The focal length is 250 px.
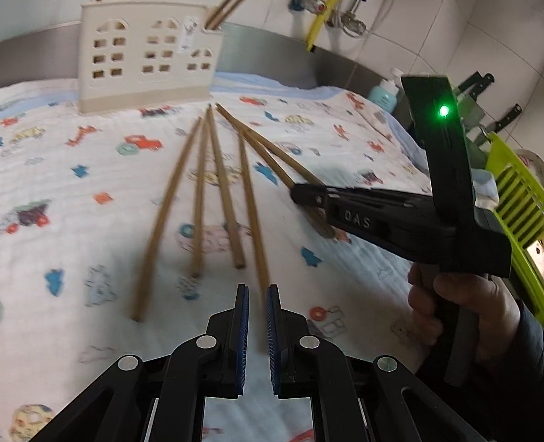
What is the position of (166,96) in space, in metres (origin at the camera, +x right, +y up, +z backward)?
(-0.137, 0.165, -0.285)

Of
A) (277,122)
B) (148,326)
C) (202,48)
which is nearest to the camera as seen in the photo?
(148,326)

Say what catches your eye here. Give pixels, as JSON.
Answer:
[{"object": "cloth", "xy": [28, 167]}]

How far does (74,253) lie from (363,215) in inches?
7.16

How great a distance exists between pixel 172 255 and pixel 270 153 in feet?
0.57

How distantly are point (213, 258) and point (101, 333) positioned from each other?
8.8 centimetres

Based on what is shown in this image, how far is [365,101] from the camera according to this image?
512 millimetres

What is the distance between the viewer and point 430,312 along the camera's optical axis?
0.14m

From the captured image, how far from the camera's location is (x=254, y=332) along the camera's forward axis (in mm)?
140

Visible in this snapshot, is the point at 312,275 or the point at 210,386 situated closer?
the point at 210,386

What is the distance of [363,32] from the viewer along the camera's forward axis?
427 mm

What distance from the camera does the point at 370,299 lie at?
0.607 ft

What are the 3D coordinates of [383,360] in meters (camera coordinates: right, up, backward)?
(0.035, -0.042, -0.064)

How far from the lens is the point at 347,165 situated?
32.8 cm

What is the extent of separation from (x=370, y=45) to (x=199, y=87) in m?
0.53

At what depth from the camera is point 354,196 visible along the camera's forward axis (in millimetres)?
164

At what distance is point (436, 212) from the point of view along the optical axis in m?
0.12

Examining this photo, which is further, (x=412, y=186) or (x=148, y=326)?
(x=412, y=186)
